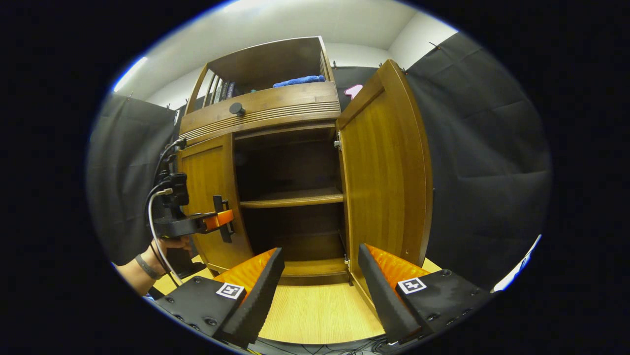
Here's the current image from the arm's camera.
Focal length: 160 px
From this vantage point, how far off is the surface at (277, 219), in mm? Tell me briefly.
Maybe 822 mm.

What's the z-distance of the surface at (220, 207) from the camera, in mm? Tell me briefly.
Around 375 mm.

Please tell me the depth of the surface at (350, 141) as seen from the camera. Use mm. Tell me briefly.
317 mm, roughly.

Please determine how far apart the surface at (362, 227) and the surface at (335, 194) are. Use mm. Tell me briefly.
The distance is about 204 mm.

Checking: how far is the surface at (277, 219) from the surface at (354, 202), in mm? Tell me briefly.
Close to 595 mm.

Based on this photo, what's the distance between the surface at (220, 207) and the surface at (366, 101), in mm? Tell me briefly.
About 439 mm, straight-line.

In this image, which is closer: the surface at (366, 101) or the surface at (335, 194)? Tell me briefly.
The surface at (366, 101), I think.

